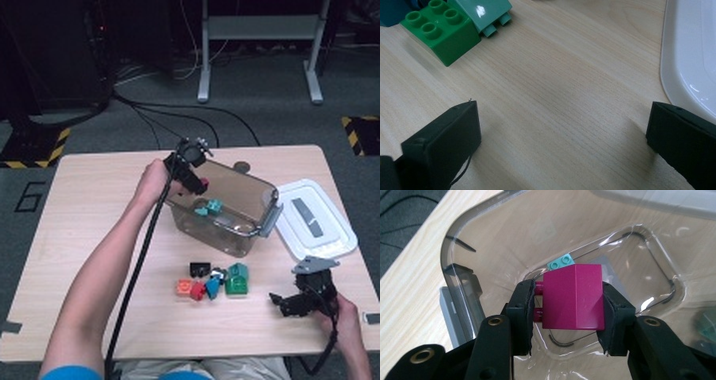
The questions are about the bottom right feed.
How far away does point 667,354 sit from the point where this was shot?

5.3 centimeters.

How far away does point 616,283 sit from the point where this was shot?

22.8 centimeters.

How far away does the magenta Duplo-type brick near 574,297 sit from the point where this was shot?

9.0 centimeters.

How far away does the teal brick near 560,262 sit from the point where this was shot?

21.7 centimeters.

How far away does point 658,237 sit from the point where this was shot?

23.4 centimeters.

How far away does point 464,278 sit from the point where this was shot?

12.6 centimeters.

